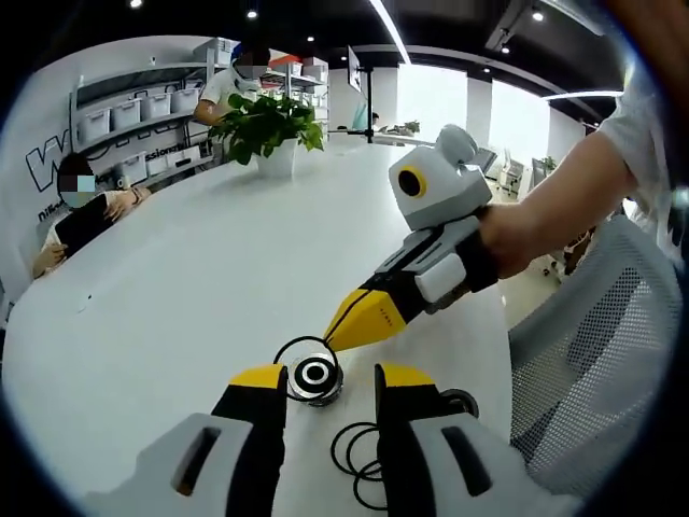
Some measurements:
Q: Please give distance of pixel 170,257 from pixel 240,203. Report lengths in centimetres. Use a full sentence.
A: The Euclidean distance from pixel 170,257 to pixel 240,203 measures 25 centimeters.
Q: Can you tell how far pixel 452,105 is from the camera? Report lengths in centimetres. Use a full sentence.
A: Looking through the camera, pixel 452,105 is about 378 centimeters away.
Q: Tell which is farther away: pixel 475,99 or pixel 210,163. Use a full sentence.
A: Between pixel 475,99 and pixel 210,163, the greater distance from the camera belongs to pixel 475,99.
